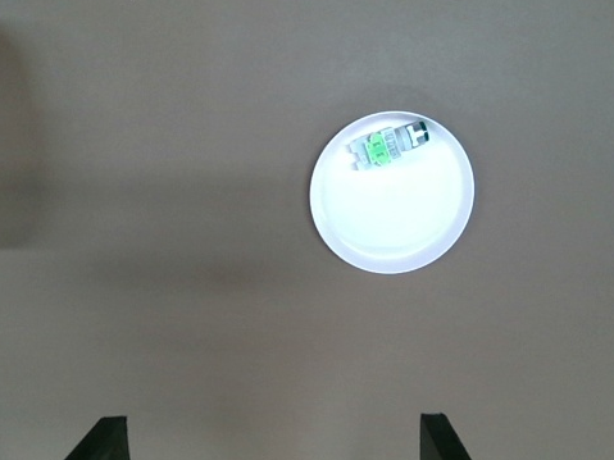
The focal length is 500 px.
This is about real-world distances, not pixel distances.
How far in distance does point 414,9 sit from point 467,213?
0.751ft

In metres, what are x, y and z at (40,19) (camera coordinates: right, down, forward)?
(-0.289, -0.227, 0.539)

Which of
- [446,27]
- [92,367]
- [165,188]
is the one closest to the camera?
[446,27]

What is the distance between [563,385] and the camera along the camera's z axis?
0.63 m

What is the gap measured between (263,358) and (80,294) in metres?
0.24

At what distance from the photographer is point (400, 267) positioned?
22.96 inches

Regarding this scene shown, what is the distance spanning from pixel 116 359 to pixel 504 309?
49.1 cm

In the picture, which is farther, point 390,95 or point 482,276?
point 482,276

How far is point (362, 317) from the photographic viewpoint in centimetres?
60.9

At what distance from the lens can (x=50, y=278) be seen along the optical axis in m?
0.60

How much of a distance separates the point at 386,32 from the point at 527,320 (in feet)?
1.25

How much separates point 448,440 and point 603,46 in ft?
1.83

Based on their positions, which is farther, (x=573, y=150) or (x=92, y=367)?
(x=92, y=367)

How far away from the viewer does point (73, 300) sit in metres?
0.61

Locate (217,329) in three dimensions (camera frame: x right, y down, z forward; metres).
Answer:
(-0.112, 0.125, 0.615)

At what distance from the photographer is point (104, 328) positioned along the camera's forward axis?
0.62 metres

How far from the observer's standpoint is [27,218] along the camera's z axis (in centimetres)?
58.7

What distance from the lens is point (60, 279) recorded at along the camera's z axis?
60.4 cm

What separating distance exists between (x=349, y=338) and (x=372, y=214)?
0.16m

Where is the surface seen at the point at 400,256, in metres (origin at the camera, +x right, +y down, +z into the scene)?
(0.110, 0.032, 0.586)

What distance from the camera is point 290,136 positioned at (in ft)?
1.84

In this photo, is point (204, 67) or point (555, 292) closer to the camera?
point (204, 67)

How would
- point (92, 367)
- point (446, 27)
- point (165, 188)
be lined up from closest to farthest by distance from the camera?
1. point (446, 27)
2. point (165, 188)
3. point (92, 367)
